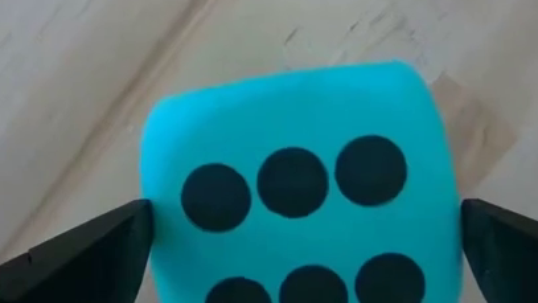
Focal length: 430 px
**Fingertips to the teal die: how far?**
Roughly 0.7 centimetres.

